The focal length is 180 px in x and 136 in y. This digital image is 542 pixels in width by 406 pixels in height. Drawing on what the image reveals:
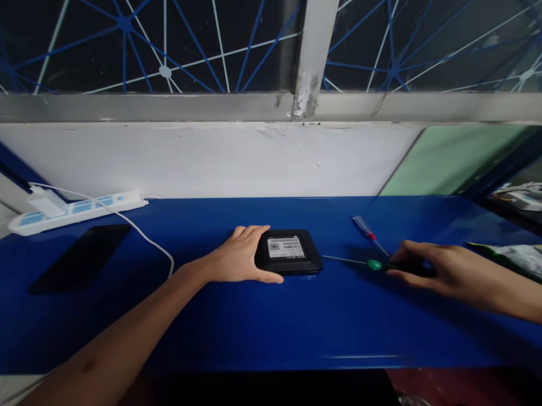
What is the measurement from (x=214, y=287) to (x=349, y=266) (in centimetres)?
21.5

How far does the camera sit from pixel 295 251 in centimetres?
30.5

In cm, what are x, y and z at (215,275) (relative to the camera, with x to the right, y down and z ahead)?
(-7.5, 12.9, 23.4)

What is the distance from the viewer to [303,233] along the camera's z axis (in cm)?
34.5

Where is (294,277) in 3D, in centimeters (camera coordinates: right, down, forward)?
(3.5, 15.5, 28.1)

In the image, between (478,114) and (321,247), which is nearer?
(321,247)

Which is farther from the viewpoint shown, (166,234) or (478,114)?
(478,114)

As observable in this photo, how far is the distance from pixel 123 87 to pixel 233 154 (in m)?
0.284

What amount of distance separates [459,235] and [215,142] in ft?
2.967

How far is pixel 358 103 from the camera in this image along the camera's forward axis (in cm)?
43.6

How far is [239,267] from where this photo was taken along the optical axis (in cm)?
25.6

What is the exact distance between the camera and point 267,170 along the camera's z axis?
445 millimetres

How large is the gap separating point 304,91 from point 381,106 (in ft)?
0.697

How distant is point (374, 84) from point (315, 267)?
1.778ft

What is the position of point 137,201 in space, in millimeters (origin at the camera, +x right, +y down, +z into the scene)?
(-338, -4, 425)

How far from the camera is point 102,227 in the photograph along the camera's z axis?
1.446 ft

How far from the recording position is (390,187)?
20.50 inches

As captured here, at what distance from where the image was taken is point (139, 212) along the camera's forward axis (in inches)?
16.67

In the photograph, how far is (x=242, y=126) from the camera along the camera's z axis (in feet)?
1.161

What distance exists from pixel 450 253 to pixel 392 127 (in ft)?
1.187
